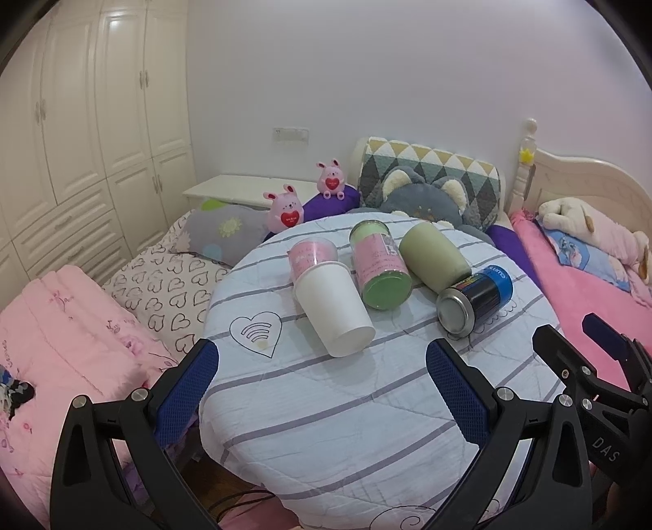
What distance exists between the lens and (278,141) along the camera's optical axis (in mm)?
1358

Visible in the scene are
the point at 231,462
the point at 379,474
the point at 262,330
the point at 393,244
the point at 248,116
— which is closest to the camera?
the point at 379,474

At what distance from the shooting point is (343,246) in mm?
427

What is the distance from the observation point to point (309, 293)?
261 mm

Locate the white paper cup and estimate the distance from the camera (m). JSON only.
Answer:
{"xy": [332, 308], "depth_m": 0.241}

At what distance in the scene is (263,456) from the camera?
167mm

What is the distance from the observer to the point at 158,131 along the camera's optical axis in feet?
4.302

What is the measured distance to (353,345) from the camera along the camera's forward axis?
0.783 feet

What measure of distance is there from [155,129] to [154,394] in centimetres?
193.3

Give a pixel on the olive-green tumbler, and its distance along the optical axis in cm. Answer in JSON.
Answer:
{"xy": [432, 255], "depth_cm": 31.8}

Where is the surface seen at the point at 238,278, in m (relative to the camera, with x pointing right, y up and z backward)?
(-0.120, -0.015, -0.352)

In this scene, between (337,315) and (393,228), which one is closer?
(337,315)

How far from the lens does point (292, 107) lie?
1196mm

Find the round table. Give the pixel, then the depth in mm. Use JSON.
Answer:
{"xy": [367, 408], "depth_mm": 204}

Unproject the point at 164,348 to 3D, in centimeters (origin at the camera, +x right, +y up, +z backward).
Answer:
(-42.4, -21.9, -56.3)

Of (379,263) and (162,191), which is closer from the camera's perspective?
(379,263)

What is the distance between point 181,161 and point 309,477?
205.4cm

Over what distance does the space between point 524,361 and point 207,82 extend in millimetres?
2042

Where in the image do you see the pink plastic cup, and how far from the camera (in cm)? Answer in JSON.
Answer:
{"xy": [312, 255], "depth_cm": 31.1}

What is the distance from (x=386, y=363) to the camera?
24.5 cm

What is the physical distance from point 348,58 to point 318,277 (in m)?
1.253
